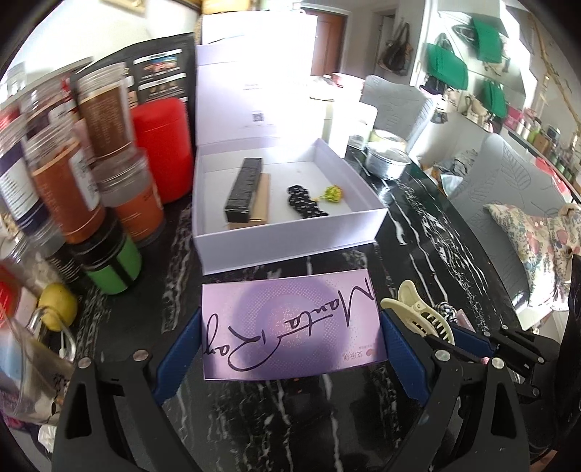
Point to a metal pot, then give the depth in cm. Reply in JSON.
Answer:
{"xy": [385, 160], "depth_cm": 36.6}

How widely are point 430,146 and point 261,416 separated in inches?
98.01

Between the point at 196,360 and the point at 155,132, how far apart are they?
10.59 inches

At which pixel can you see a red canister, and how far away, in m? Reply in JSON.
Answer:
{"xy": [163, 145], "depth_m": 0.242}

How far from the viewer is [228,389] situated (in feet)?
0.52

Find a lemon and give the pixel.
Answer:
(58,305)

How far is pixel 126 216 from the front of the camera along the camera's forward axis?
207mm

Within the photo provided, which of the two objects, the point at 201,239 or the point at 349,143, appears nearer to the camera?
the point at 201,239

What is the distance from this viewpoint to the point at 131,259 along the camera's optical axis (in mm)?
202

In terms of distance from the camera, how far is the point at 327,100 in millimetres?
392

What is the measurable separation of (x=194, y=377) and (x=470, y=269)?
403 millimetres

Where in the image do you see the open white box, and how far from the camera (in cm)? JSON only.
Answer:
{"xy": [291, 232], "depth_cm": 22.9}

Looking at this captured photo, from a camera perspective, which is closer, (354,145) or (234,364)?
(234,364)

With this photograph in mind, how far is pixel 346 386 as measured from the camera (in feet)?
0.55

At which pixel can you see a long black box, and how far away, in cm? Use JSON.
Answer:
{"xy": [243, 189], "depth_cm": 24.2}

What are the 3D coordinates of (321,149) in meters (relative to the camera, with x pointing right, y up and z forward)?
(0.058, 0.177, 0.379)

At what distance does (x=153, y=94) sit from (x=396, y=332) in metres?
0.44

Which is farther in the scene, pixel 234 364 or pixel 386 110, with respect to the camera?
pixel 386 110

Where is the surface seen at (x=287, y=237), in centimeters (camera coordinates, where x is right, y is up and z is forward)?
(-0.2, 0.8, 23.3)

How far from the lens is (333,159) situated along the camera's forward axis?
34.7cm

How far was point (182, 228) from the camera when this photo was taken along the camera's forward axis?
277 millimetres

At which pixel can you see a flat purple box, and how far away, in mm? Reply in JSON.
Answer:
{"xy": [291, 327], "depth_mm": 99}

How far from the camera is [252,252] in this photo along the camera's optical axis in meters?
0.23
